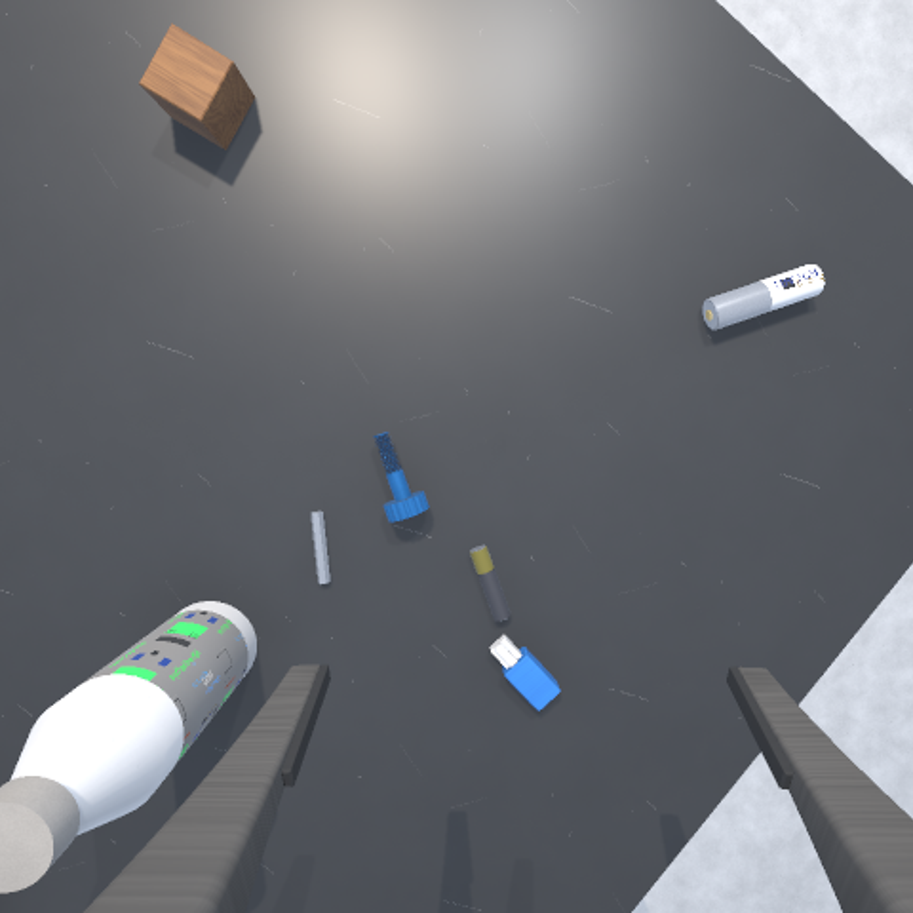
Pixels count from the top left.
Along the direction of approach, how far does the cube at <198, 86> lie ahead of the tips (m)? That'd be 0.220 m.
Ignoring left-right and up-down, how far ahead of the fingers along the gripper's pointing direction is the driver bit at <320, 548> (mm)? Around 173 mm to go.
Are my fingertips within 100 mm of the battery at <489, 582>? No.
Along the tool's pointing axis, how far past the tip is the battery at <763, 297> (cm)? Around 22.3 cm to go.
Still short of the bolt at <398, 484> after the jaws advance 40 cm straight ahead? No.
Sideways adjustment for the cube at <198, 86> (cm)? 15.2 cm to the left, more or less.
